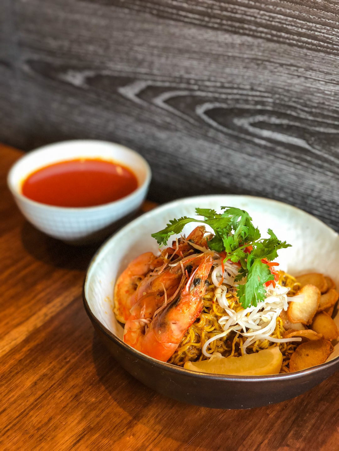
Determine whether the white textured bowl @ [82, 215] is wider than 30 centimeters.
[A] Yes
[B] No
B
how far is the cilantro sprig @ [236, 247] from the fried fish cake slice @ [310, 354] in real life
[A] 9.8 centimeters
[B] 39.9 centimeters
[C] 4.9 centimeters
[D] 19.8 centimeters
A
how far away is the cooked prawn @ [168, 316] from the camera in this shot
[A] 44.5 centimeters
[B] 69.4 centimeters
A
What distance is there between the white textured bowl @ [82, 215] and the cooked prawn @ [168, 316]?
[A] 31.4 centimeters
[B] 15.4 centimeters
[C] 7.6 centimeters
B
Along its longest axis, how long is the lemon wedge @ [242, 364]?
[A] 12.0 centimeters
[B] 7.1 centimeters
B
